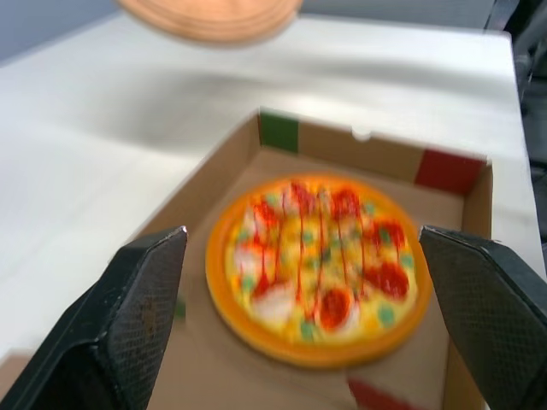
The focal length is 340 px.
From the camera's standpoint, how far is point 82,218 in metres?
0.32

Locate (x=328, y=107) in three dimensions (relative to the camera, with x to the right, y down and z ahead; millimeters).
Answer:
(72, -130, 448)

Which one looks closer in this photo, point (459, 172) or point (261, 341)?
point (261, 341)

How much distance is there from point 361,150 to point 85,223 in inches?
10.45

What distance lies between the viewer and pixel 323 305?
219 mm

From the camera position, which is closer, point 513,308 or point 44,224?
point 513,308

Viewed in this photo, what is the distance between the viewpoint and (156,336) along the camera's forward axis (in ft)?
0.24

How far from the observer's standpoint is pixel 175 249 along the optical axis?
0.09 m

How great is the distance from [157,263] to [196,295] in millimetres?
180

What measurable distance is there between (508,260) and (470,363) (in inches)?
1.07

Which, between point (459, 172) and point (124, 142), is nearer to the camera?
point (459, 172)

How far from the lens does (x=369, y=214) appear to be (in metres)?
0.27

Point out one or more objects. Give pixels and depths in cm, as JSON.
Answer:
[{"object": "pizza", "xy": [318, 266], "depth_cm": 24.0}]

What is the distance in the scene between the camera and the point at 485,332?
2.86 inches

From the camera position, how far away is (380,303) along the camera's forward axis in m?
0.22

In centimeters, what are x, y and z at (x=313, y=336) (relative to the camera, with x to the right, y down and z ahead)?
(2.3, 8.0, 20.4)

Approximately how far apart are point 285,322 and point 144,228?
0.12 metres

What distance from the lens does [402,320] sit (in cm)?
20.9
